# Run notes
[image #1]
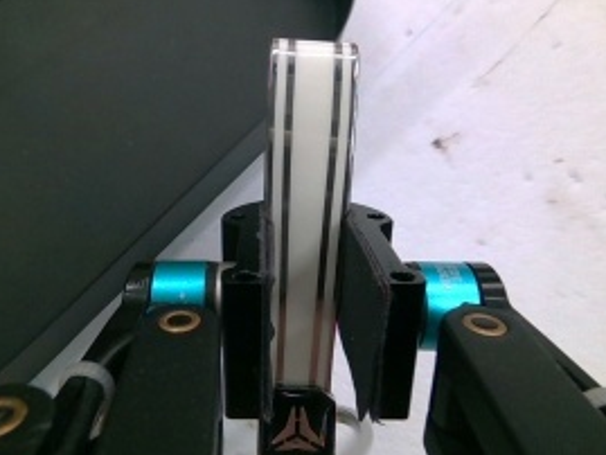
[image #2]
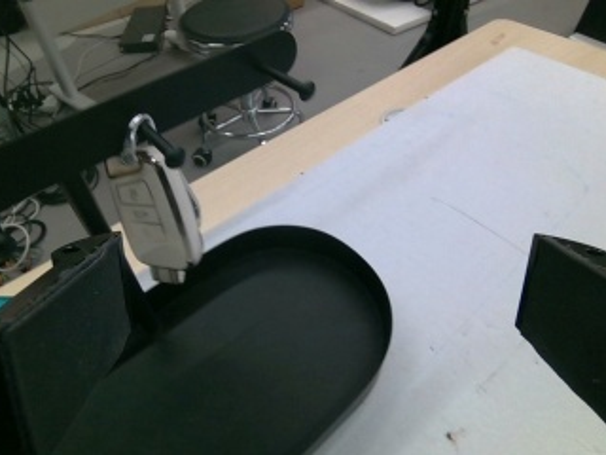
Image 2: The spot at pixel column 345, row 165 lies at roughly 430 millimeters from the camera.
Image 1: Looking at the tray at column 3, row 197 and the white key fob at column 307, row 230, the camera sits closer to the white key fob.
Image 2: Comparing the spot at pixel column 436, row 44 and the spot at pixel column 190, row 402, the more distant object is the spot at pixel column 436, row 44.
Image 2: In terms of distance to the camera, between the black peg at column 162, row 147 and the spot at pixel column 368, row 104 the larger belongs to the spot at pixel column 368, row 104.
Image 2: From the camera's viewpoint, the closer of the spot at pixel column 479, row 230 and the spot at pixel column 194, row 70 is the spot at pixel column 194, row 70.
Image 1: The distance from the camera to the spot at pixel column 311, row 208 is 92 millimeters.
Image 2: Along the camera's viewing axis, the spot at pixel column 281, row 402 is 274 millimeters out.
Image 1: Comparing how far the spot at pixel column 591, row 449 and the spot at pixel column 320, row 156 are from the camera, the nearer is the spot at pixel column 591, row 449.
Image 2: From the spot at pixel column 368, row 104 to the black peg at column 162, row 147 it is 423 millimeters.
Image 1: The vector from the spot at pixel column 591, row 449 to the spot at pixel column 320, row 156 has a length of 57 millimeters.
